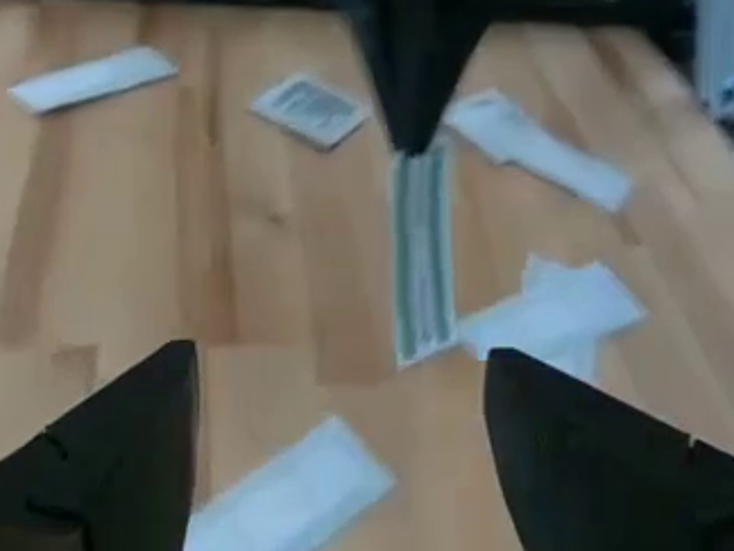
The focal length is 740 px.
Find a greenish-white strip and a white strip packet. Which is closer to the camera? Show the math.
Greenish-white strip: pixel (420, 255), depth: about 28.8 cm
White strip packet: pixel (279, 502), depth: about 25.6 cm
Compare the depths: 25.6 < 28.8
Answer: white strip packet
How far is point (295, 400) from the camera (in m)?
0.286
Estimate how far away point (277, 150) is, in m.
0.392
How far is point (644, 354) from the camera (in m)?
0.320
